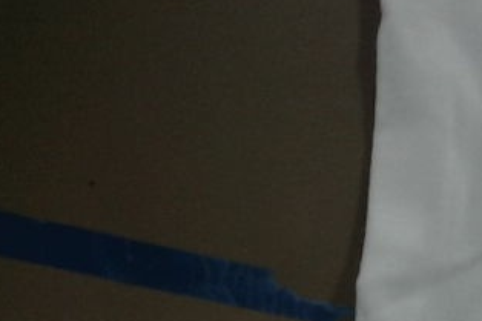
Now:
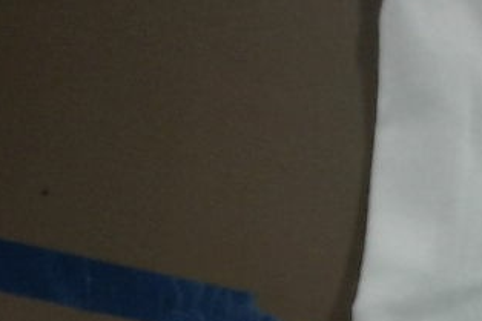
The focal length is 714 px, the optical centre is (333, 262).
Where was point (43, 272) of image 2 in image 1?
[95, 253]
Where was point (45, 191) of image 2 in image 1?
[96, 185]
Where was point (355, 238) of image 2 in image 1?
[357, 225]
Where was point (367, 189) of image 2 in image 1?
[368, 183]
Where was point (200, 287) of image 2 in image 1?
[227, 266]
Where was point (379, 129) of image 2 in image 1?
[378, 133]
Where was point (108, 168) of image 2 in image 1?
[150, 165]
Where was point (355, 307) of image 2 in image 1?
[358, 282]
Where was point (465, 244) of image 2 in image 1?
[450, 230]
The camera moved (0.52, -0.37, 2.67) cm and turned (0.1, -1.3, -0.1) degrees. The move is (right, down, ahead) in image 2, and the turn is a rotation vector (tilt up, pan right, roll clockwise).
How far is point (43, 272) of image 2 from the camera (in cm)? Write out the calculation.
Same point in image 1: (95, 253)
Lens distortion: small
With the camera's turn undone = (95, 253) rotated by (-0.1, 1.3, 0.1) degrees = (113, 254)
Shift in x = 113 − 43 = 70 px
Pixels from centre = 113 − 333 = -220 px
Depth = (focal length × move right − pixels from centre × move ahead) ÷ shift = (714 × 0.52 − (-220) × 2.67) ÷ 70 = (371.28 − (-587.4)) ÷ 70 = 958.68 ÷ 70 = 13.7 cm
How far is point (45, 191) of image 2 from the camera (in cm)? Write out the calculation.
Same point in image 1: (96, 185)
Lens distortion: small
With the camera's turn undone = (96, 185) rotated by (-0.1, 1.3, 0.1) degrees = (114, 186)
Shift in x = 114 − 45 = 69 px
Pixels from centre = 114 − 333 = -219 px
Depth = (focal length × move right − pixels from centre × move ahead) ÷ shift = (714 × 0.52 − (-219) × 2.67) ÷ 69 = (371.28 − (-584.73)) ÷ 69 = 956.01 ÷ 69 = 13.9 cm
